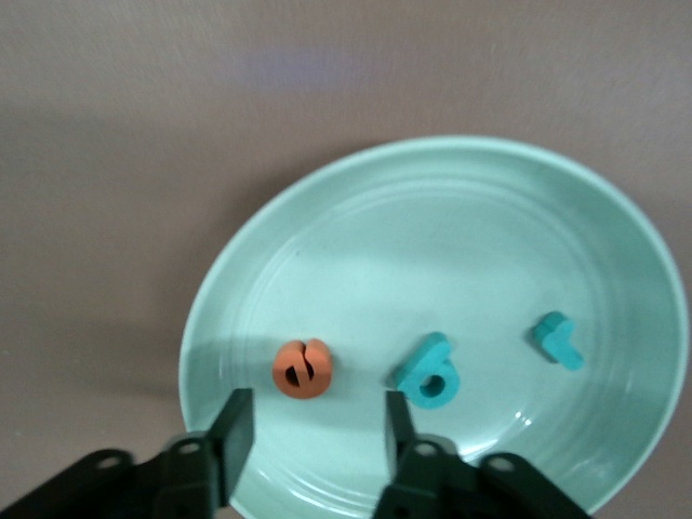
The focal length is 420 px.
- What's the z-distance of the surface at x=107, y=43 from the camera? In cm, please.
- It's about 14.4 cm away.
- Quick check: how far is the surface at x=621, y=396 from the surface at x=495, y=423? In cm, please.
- Approximately 5.5 cm.
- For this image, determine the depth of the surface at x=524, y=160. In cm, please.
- Its depth is about 14.1 cm.
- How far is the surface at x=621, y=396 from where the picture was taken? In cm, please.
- Roughly 18.1 cm from the viewpoint.
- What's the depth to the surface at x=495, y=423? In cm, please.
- I'd say 19.8 cm.
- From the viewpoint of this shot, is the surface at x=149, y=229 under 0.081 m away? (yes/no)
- No
